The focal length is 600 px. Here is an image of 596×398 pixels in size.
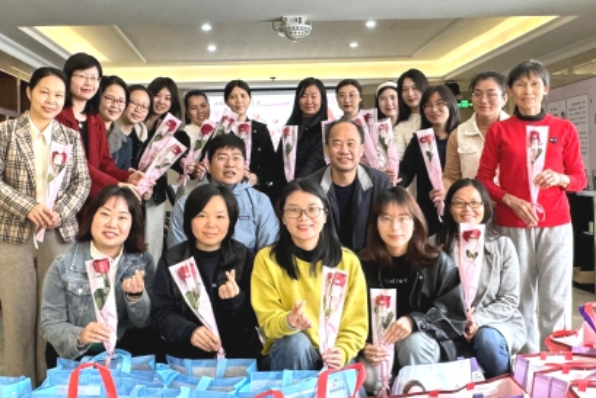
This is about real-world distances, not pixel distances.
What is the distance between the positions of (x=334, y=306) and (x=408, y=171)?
1670mm

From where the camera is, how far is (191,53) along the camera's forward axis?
892 cm

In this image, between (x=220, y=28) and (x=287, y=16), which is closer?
(x=287, y=16)

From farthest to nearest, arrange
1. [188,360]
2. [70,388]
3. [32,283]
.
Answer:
1. [32,283]
2. [188,360]
3. [70,388]

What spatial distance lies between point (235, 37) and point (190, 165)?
5.06 m

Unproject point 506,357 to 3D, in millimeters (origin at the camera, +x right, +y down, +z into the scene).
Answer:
(760, 581, 2239)

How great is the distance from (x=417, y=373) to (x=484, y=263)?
852 mm

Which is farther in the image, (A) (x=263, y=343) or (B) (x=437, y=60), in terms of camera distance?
(B) (x=437, y=60)

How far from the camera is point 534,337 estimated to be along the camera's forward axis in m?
2.70

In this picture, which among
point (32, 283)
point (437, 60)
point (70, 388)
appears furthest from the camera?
point (437, 60)

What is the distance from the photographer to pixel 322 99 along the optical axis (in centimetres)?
357

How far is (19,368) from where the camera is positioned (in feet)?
8.27

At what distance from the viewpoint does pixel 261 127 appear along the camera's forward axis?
3.65 metres

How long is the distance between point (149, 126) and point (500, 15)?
162 inches

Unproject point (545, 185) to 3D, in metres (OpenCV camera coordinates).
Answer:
(1.07, -0.06, 2.67)

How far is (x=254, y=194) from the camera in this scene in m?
2.88

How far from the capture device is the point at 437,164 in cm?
307

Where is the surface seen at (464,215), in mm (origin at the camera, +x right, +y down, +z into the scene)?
(646, 62, 2379)

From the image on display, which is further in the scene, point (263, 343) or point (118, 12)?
point (118, 12)

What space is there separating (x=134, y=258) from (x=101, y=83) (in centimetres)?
128

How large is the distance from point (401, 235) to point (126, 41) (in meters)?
6.68

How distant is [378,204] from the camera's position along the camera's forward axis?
2.23m

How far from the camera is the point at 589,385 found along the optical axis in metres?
1.59
